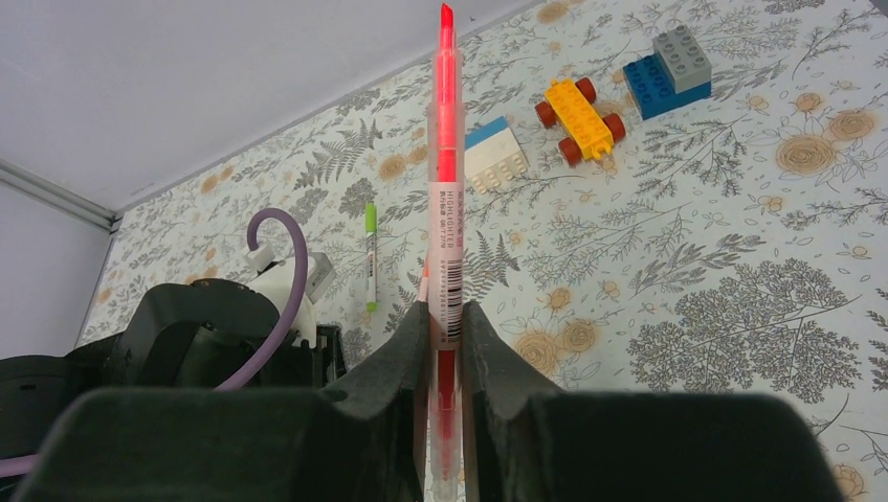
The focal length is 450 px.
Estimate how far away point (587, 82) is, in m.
0.475
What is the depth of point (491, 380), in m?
0.083
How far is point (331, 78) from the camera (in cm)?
70.8
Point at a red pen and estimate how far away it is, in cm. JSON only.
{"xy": [445, 109], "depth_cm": 12.1}
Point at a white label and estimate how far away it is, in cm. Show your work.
Pixel: (445, 192)
Edge pixels: (444, 348), (447, 182)
Size in the image = √((447 - 444)² + (348 - 182)²) = 166 px
Actual size ≈ 4.7 cm
Distance from the camera = focal length · actual size / size in the image = 450 · 4.7 / 166 = 12.7 cm
